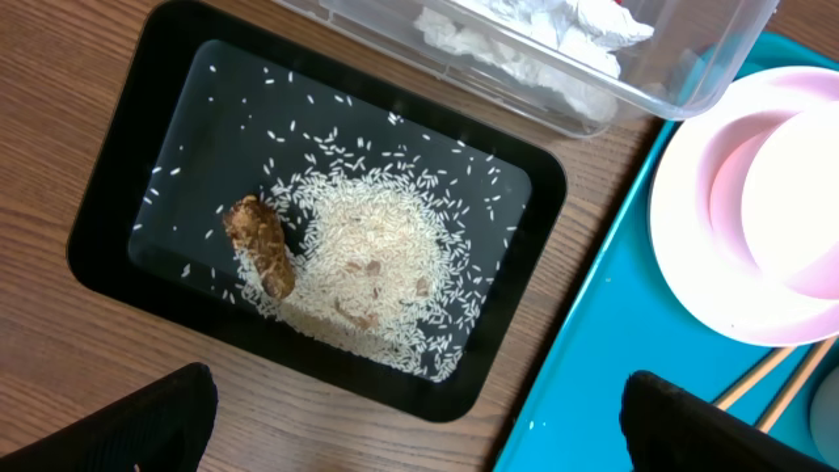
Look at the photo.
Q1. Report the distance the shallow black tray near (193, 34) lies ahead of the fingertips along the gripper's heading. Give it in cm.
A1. 22.9

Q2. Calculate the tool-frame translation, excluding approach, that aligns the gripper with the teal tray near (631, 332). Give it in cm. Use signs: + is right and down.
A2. [15.4, 12.6]

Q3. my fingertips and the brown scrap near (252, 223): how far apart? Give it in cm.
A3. 20.9

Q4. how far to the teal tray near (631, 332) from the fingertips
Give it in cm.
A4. 26.5

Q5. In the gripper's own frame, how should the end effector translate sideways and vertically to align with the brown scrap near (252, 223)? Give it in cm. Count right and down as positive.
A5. [-10.7, 3.9]

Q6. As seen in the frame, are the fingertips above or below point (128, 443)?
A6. above

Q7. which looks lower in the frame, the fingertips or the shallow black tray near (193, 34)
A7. the fingertips

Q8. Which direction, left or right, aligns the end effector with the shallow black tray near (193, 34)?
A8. left

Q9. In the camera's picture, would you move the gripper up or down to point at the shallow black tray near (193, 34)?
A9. up

